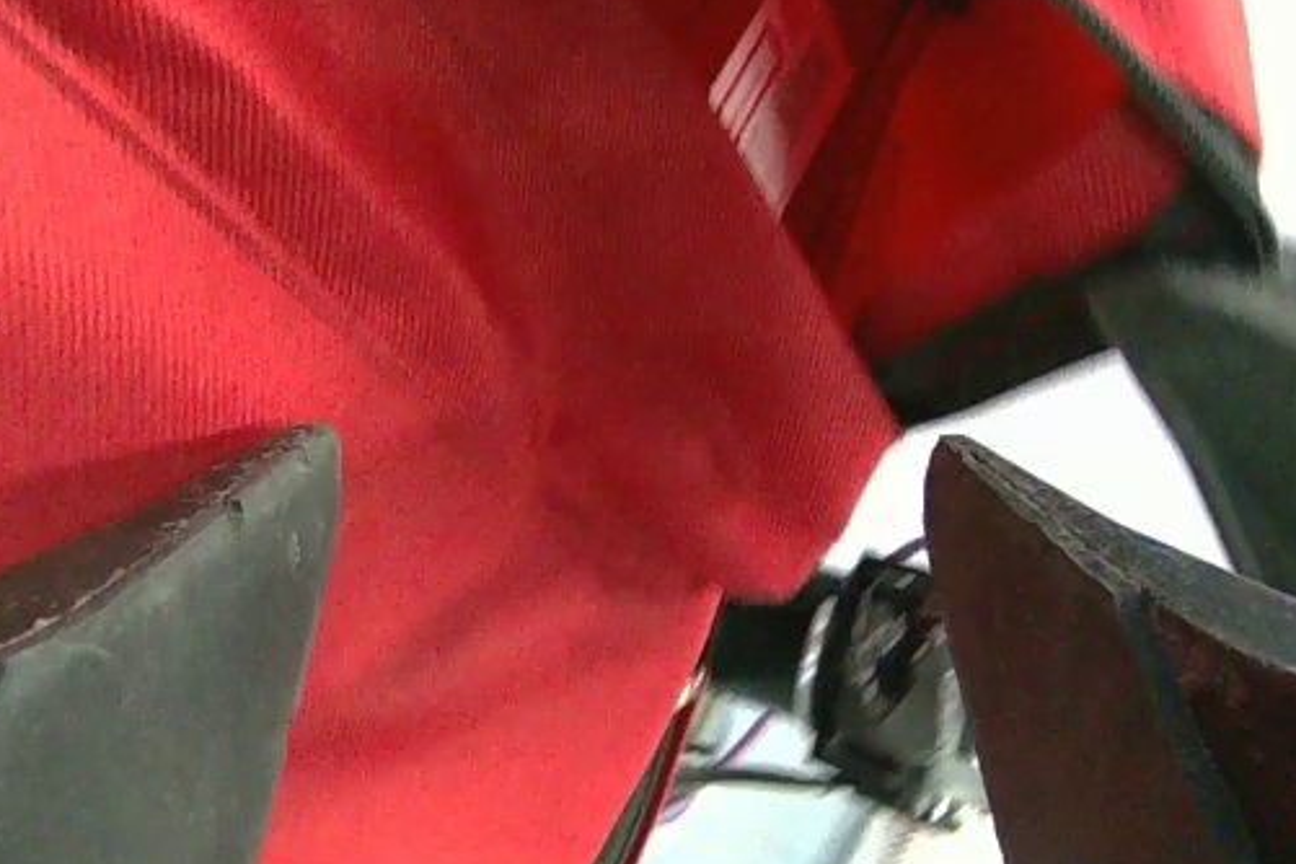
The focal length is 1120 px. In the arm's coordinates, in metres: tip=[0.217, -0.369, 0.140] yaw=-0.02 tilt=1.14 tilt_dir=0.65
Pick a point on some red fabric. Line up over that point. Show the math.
Red fabric: pixel (143, 133)
Where the gripper would land: (395, 406)
Error right in the picture ≈ -0.036 m
Error up in the picture ≈ 0.044 m
Picture right, in the arm's axes = (cos(yaw), sin(yaw)) = (cos(-0.02), sin(-0.02)) = (1.000, -0.020)
Picture up, in the arm's axes = (-sin(yaw), cos(yaw)) = (0.020, 1.000)
Move = error right * picture right + error up * picture up = -0.036 * (1.000, -0.020) + 0.044 * (0.020, 1.000) = (-0.035, 0.045) m
New position = tip + move = (0.217, -0.369) + (-0.035, 0.045) = (0.182, -0.324) m
Distance to move = sqrt((-0.035)^2 + 0.045^2) = 0.057 m
Lined up already (within 0.02 m)? 0.057 >= 0.02, so no
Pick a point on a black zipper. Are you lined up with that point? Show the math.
Black zipper: pixel (1209, 146)
Where the gripper would land: (395, 406)
Error right in the picture ≈ 0.019 m
Error up in the picture ≈ 0.043 m
Picture right, in the arm's axes = (cos(yaw), sin(yaw)) = (cos(-0.02), sin(-0.02)) = (1.000, -0.020)
Picture up, in the arm's axes = (-sin(yaw), cos(yaw)) = (0.020, 1.000)
Move = error right * picture right + error up * picture up = 0.019 * (1.000, -0.020) + 0.043 * (0.020, 1.000) = (0.020, 0.043) m
New position = tip + move = (0.217, -0.369) + (0.020, 0.043) = (0.237, -0.326) m
Distance to move = sqrt(0.020^2 + 0.043^2) = 0.047 m
Lined up (within 0.02 m)? 0.047 >= 0.02, so no
